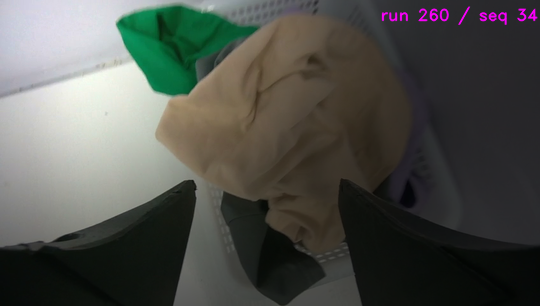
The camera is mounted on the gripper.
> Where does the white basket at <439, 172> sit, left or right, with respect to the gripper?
right
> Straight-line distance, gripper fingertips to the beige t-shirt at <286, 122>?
roughly 8.6 centimeters
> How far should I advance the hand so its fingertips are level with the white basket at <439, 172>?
roughly 9.1 centimeters
